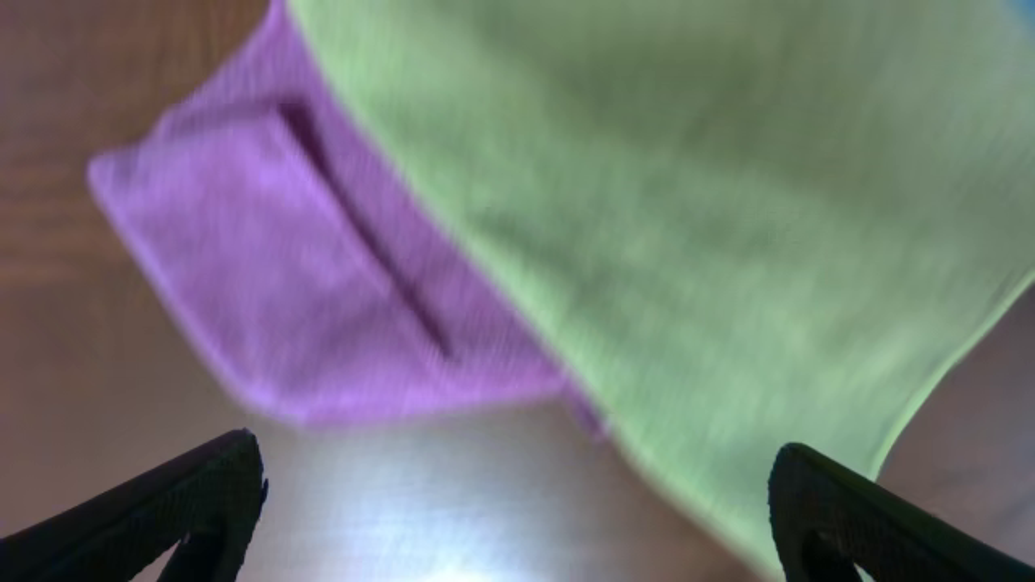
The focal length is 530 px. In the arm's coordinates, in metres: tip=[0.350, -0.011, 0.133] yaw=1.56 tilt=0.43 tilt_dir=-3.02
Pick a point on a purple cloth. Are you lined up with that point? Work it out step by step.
Purple cloth: at (350, 328)
Spot straight below the gripper: (531, 377)
Offset right in the picture ≈ -0.077 m
Offset up in the picture ≈ 0.018 m
Picture right, in the arm's axes = (cos(yaw), sin(yaw)) = (cos(1.56), sin(1.56)) = (0.011, 1.000)
Picture up, in the arm's axes = (-sin(yaw), cos(yaw)) = (-1.000, 0.011)
Move = offset right × picture right + offset up × picture up = -0.077 × (0.011, 1.000) + 0.018 × (-1.000, 0.011) = (-0.019, -0.077) m
Target = tip + move = (0.350, -0.011) + (-0.019, -0.077) = (0.331, -0.088) m
Length of the move = √((-0.019)² + (-0.077)²) = 0.079 m
Lined up (within 0.02 m)? 0.079 ≥ 0.02, so no
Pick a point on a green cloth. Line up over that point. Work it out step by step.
Green cloth: at (723, 175)
Spot straight below the gripper: (531, 377)
Offset right in the picture ≈ 0.078 m
Offset up in the picture ≈ 0.082 m
Picture right, in the arm's axes = (cos(yaw), sin(yaw)) = (cos(1.56), sin(1.56)) = (0.011, 1.000)
Picture up, in the arm's axes = (-sin(yaw), cos(yaw)) = (-1.000, 0.011)
Move = offset right × picture right + offset up × picture up = 0.078 × (0.011, 1.000) + 0.082 × (-1.000, 0.011) = (-0.081, 0.079) m
Target = tip + move = (0.350, -0.011) + (-0.081, 0.079) = (0.269, 0.068) m
Length of the move = √((-0.081)² + 0.079²) = 0.113 m
Lined up already (within 0.02 m)? 0.113 ≥ 0.02, so no
